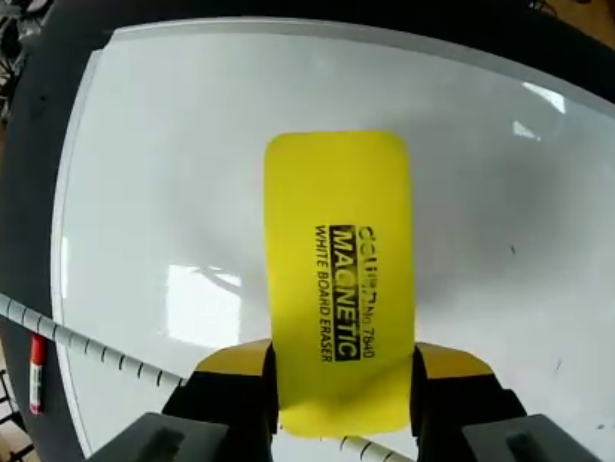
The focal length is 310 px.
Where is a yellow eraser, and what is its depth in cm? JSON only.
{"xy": [338, 191], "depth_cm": 9.5}
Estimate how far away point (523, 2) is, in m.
0.651
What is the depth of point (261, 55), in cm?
20.3
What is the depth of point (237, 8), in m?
0.207
